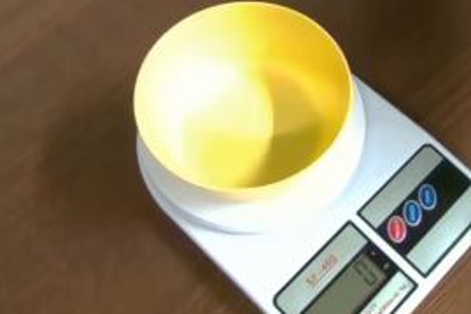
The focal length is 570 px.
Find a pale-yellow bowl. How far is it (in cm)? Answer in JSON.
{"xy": [246, 78], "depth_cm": 36.1}
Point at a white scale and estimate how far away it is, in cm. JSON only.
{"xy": [338, 272], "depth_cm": 33.3}
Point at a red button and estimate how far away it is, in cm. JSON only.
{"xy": [398, 228], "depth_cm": 34.4}
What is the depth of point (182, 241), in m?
0.365
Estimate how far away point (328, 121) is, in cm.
33.9
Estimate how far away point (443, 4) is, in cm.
43.6
